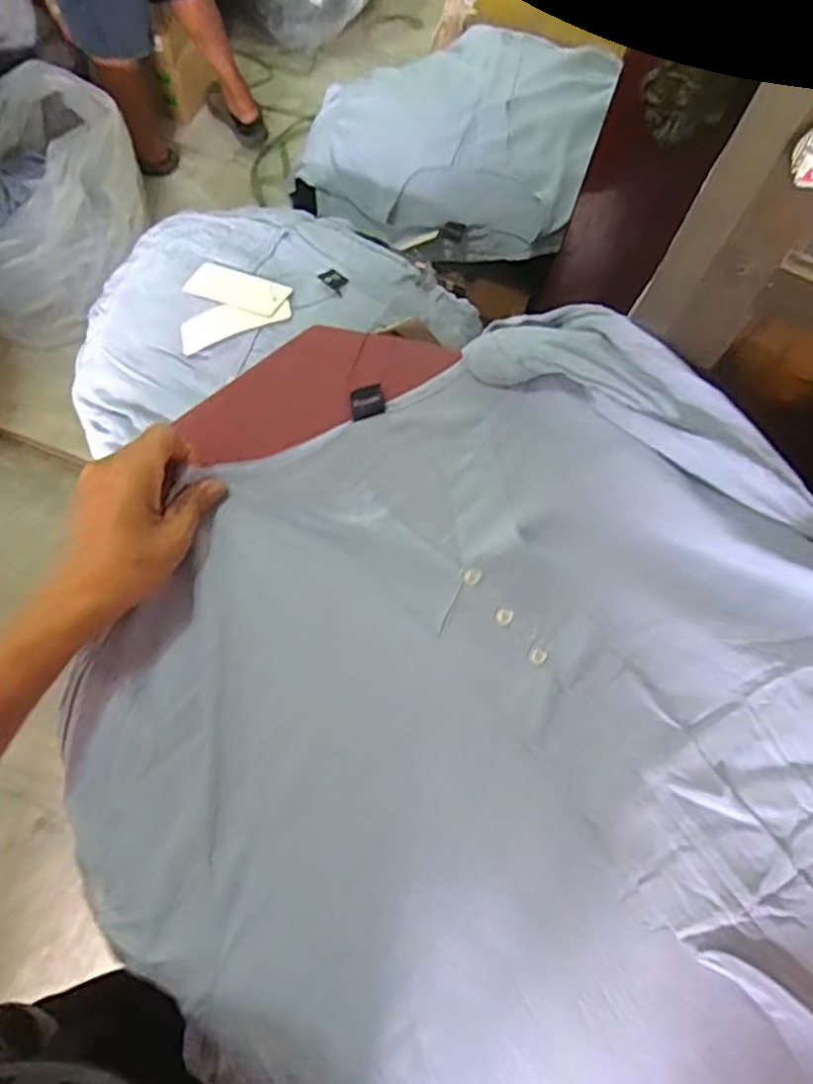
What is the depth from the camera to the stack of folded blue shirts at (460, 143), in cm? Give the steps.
Opposite edges: (322, 102), (587, 170)
Actual size parallel to the image plane: about 36.3 cm
Size in pixels = sqrt((587 - 322)^2 + (170 - 102)^2) = 274 px
Focal length: about 660 px
Distance from the camera = focal length * actual size / size in pixels = 660 * 36.3 / 274 = 87.4 cm
